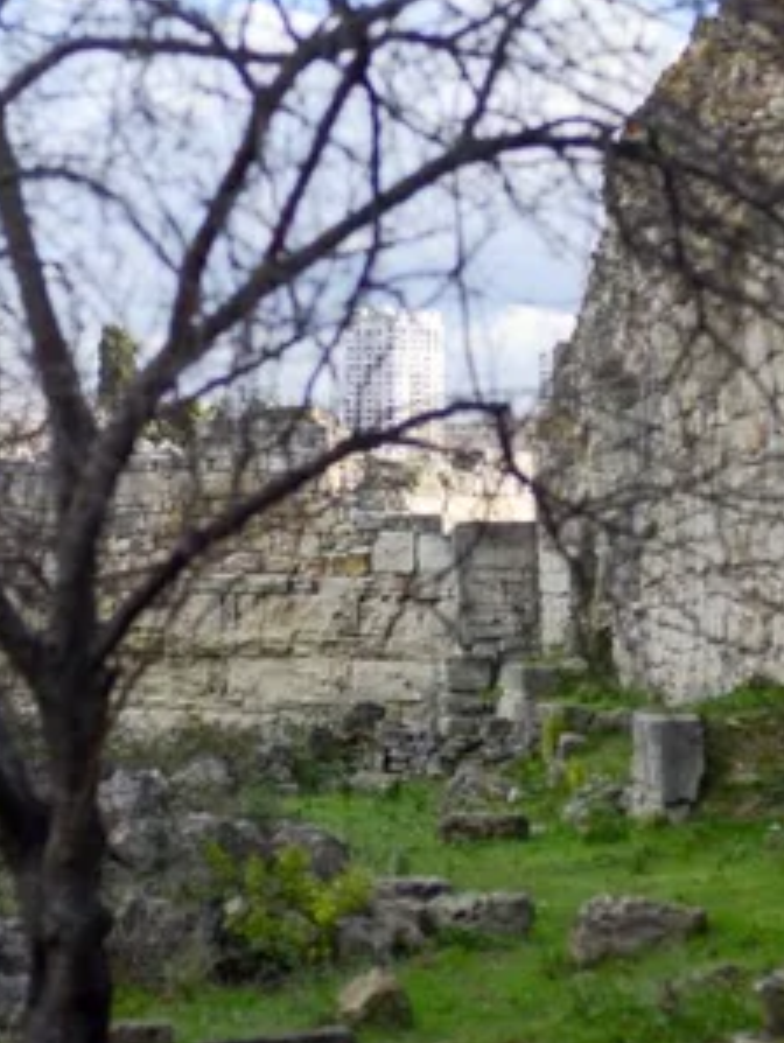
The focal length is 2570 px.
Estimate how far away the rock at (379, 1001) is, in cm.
1003.9
